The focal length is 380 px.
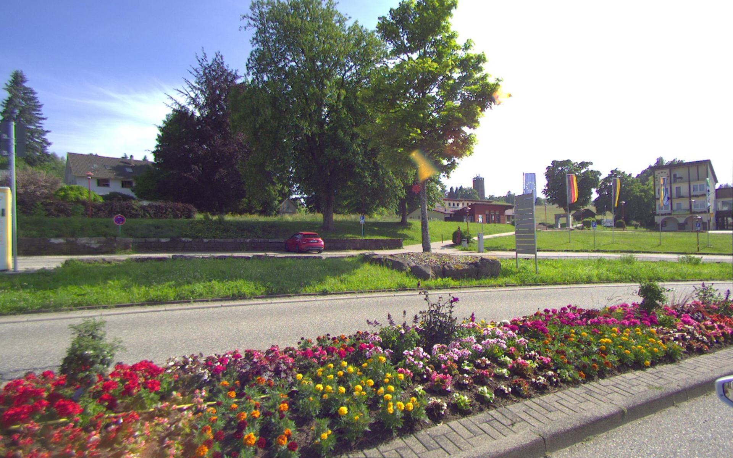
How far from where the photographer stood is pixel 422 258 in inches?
482

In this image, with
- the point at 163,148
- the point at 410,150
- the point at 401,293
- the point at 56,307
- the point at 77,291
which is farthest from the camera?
the point at 163,148

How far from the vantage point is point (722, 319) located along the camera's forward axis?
18.4ft

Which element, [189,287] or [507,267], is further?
[507,267]

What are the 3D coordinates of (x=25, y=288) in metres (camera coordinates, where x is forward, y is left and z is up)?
(7.37, 6.73, -1.07)

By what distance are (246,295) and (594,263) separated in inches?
516

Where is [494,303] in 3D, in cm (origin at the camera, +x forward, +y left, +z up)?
(824, -274, -152)

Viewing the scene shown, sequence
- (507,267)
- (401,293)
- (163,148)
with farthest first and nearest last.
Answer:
(163,148) → (507,267) → (401,293)

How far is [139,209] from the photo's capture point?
1432 inches

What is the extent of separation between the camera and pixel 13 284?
292 inches

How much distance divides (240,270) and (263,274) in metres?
0.73

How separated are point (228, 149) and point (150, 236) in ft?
96.2

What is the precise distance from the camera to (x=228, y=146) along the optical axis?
5120 cm

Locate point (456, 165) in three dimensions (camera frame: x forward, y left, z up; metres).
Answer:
(13.90, -3.24, 2.34)

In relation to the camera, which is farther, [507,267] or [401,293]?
[507,267]

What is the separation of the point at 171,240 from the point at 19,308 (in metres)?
20.7

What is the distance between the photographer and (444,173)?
1407cm

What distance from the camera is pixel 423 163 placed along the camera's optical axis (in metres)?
14.1

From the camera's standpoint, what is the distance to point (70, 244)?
20.9 m

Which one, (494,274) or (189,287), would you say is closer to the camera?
(189,287)

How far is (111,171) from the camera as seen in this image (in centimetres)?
7250

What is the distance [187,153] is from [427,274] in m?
50.5

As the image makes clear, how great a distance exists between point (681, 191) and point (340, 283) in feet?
284
